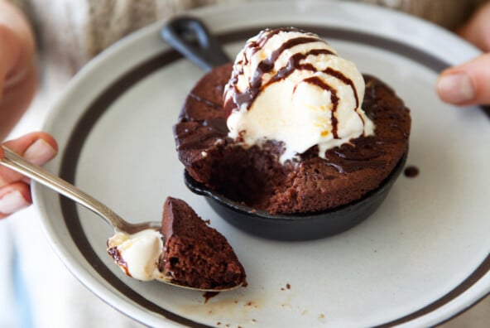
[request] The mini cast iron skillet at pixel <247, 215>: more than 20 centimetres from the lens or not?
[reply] Yep
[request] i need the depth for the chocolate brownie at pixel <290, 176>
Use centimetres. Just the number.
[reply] 33.1
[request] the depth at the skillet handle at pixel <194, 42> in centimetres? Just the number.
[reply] 43.3
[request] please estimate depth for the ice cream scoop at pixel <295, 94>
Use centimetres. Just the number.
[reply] 32.3
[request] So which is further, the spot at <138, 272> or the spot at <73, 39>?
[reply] spot at <73, 39>
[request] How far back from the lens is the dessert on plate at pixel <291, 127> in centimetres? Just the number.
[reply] 33.0
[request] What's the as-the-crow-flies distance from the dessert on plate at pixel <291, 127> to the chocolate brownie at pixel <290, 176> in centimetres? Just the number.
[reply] 2.0
